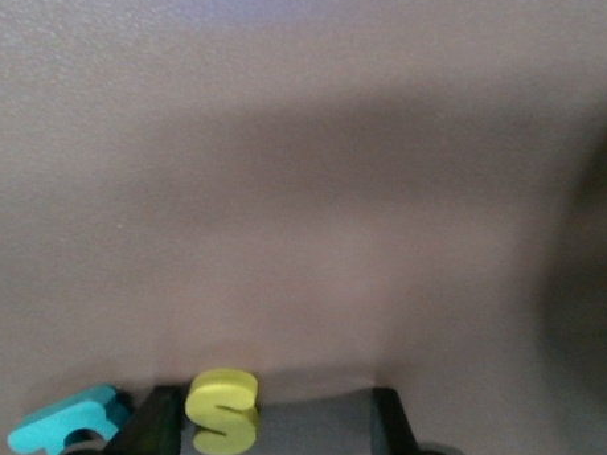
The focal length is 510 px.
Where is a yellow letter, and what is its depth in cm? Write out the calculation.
Position in the image: (222, 394)
Opposite edges: (187, 412), (257, 412)
Span in the image = 257 − 187 = 70 px
Actual span ≈ 2.0 cm
Depth = focal length × actual span ÷ span in the image = 510 × 2.0 ÷ 70 = 14.6 cm
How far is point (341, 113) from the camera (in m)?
0.128
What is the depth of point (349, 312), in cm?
14.4
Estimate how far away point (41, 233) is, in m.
0.137
